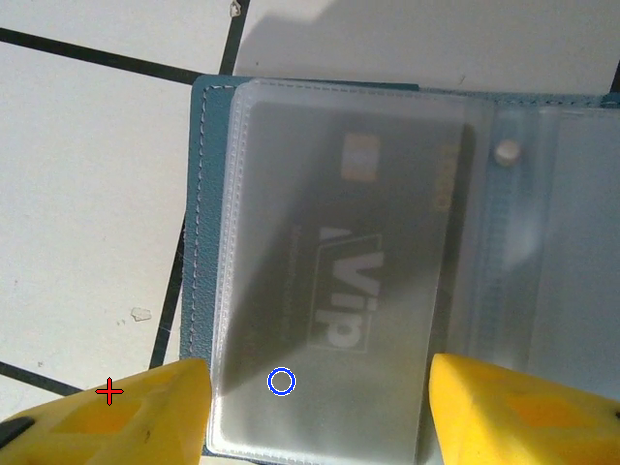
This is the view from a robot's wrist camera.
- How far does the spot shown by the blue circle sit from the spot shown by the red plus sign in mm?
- 36 mm
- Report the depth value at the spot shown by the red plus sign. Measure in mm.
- 73 mm
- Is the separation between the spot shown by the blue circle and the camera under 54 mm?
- nope
